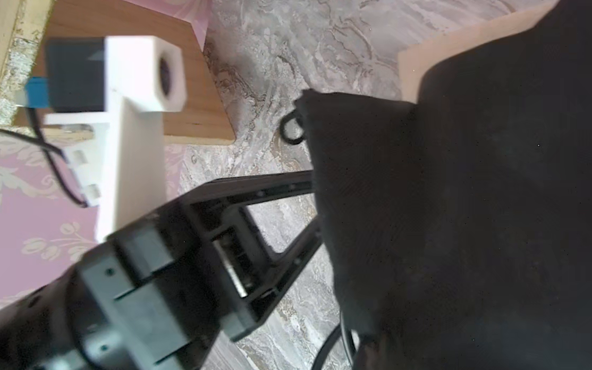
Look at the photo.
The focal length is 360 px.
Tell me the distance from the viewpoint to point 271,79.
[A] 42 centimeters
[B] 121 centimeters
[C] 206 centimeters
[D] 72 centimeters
A
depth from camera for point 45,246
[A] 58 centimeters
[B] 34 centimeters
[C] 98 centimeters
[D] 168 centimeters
A
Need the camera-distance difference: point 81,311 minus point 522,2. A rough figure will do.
-4 centimeters
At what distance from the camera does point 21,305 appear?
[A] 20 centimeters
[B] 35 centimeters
A
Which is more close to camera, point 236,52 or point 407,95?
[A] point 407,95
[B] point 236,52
A
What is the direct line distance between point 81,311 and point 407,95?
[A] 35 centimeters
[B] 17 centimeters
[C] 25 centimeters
C
